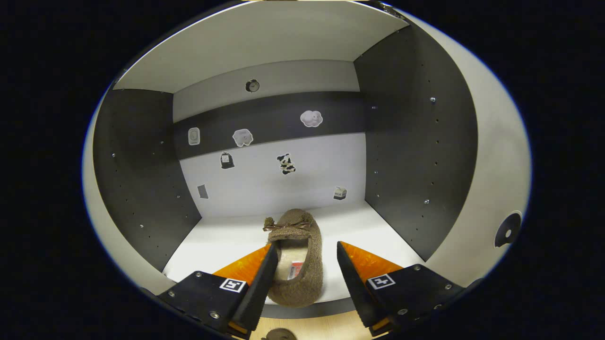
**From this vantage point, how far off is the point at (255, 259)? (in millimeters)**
110

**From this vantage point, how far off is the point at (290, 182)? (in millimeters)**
411

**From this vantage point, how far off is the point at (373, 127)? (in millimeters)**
307

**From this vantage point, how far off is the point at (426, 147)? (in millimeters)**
157

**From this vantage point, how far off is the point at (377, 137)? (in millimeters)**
296

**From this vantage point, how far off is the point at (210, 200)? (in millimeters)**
397

